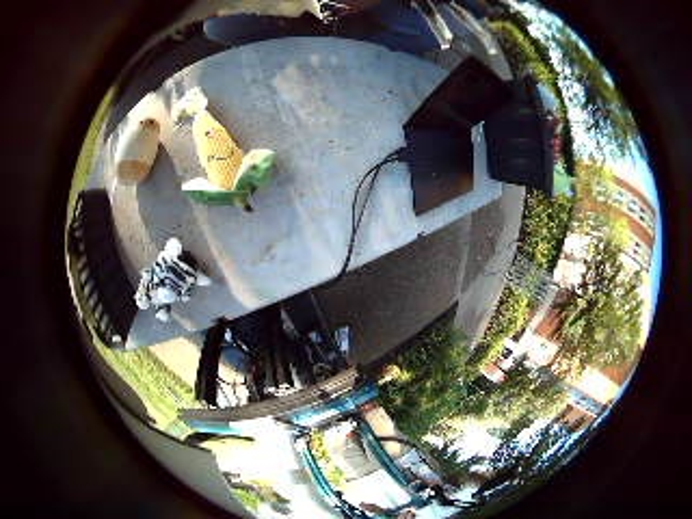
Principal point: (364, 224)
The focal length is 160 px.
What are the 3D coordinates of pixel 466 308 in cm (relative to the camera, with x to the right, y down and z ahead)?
(165.1, 106.9, 218.6)

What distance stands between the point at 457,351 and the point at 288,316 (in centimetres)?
204.6

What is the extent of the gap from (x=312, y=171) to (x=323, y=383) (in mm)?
436

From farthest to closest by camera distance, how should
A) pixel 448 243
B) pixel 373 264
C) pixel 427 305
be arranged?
1. pixel 427 305
2. pixel 448 243
3. pixel 373 264

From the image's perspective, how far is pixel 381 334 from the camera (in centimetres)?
135.0

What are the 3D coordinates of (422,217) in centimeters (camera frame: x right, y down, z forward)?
(18.7, -7.0, 47.6)

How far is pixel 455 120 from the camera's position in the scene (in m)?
0.35

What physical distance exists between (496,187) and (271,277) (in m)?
1.06

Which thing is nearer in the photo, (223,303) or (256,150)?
(256,150)

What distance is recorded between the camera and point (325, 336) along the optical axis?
0.67 meters

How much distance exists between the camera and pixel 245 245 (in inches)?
10.84

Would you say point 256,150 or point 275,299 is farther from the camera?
point 275,299

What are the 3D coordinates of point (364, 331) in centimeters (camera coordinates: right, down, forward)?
(2.3, 75.0, 123.5)

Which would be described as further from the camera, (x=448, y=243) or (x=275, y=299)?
(x=448, y=243)

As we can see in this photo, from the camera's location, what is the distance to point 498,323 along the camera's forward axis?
134.99 inches

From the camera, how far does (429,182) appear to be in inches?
16.74

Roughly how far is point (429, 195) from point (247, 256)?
478 millimetres

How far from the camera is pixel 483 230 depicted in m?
1.74

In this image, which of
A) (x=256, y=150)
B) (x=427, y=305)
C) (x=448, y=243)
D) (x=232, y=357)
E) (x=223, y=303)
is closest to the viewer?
(x=256, y=150)

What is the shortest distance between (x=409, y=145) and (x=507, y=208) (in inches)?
111.20

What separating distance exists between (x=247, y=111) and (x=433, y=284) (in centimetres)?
171.2

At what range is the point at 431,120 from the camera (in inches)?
12.86

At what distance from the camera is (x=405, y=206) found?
43.0 centimetres
